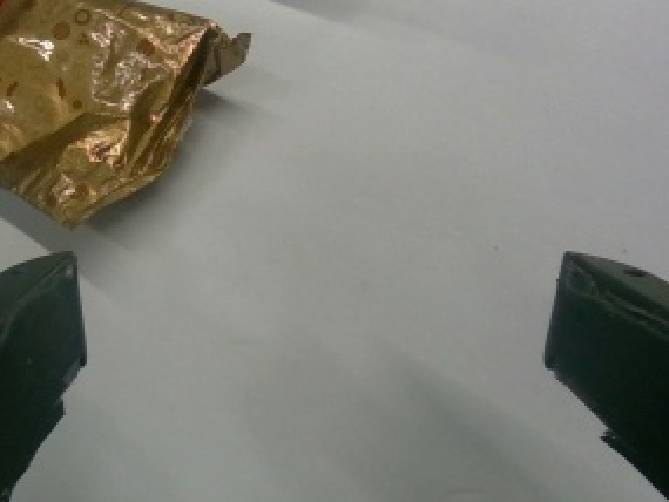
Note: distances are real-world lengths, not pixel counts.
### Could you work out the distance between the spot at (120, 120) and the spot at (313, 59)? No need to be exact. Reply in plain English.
From the spot at (120, 120) to the spot at (313, 59) it is 0.09 metres.

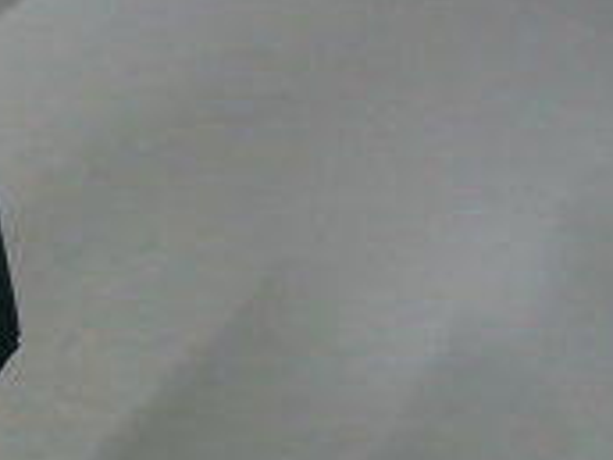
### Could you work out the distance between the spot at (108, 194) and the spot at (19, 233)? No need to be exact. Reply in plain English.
From the spot at (108, 194) to the spot at (19, 233) it is 0.02 metres.

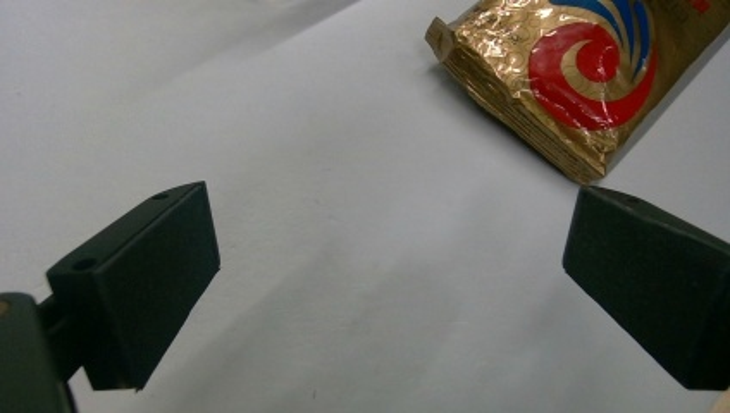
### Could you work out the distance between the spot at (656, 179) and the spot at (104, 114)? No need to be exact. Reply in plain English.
From the spot at (656, 179) to the spot at (104, 114) it is 0.24 metres.

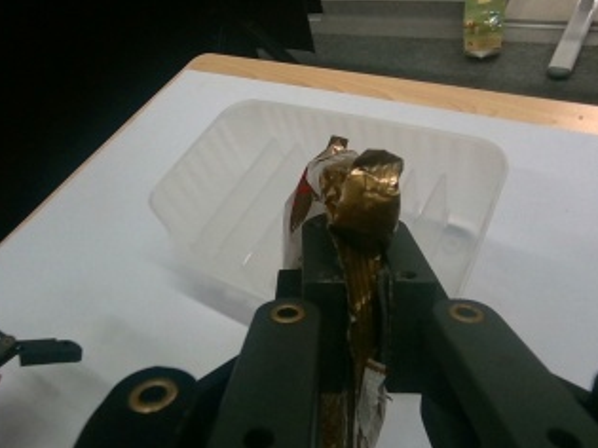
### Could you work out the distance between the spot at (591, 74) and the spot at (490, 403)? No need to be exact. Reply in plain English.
From the spot at (591, 74) to the spot at (490, 403) it is 1.61 metres.

